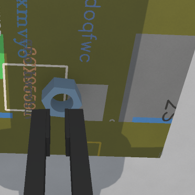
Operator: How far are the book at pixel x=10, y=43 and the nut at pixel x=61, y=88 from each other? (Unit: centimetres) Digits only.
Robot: 3.5
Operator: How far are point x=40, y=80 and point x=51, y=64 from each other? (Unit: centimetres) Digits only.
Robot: 1.2
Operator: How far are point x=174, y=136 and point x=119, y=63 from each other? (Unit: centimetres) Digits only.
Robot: 8.6
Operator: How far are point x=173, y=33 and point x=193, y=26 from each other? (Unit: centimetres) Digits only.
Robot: 1.0
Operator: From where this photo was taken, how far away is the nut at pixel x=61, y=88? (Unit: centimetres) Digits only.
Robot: 16.6
